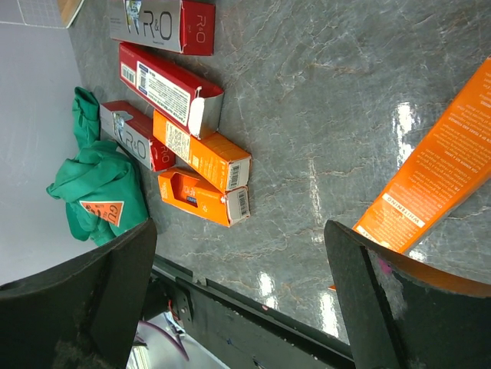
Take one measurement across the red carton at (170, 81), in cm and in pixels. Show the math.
Real size ~ 5.9 cm
Opposite edges: (156, 109), (179, 66)
Apparent size = sqrt((179 - 156)**2 + (109 - 66)**2) = 49 px
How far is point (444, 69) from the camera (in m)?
0.174
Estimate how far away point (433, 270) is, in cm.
8.6
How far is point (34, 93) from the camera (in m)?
0.684
